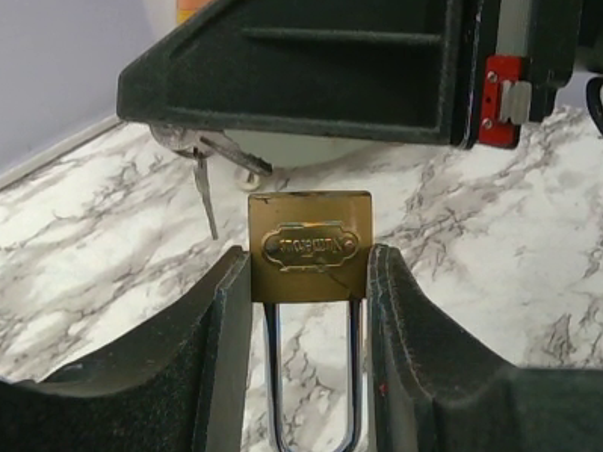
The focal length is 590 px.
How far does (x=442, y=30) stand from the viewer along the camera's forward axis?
0.129m

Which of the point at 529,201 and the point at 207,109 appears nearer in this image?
the point at 207,109

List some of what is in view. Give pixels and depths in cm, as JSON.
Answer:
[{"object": "steel shackle", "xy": [312, 399], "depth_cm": 4.1}, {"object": "brass padlock", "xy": [310, 247], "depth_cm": 14.1}]

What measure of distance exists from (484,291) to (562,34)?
12.53 inches

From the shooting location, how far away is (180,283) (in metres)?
0.453

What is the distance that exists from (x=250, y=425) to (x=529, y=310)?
0.391m

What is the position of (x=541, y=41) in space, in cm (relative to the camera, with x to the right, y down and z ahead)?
(5.1, -3.9, 12.0)

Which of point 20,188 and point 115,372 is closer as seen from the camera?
point 115,372

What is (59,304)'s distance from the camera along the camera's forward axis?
0.449 meters

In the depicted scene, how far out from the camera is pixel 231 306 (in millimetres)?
106

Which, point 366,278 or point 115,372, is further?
point 366,278

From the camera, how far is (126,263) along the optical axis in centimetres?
47.7

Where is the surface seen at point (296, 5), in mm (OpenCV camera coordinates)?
(-1, -54, 141)

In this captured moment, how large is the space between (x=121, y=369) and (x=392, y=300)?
5.1 centimetres

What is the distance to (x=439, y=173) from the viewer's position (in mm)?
536

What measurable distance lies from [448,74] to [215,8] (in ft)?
0.192

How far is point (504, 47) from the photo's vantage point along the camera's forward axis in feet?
0.405

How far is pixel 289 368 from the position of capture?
78mm
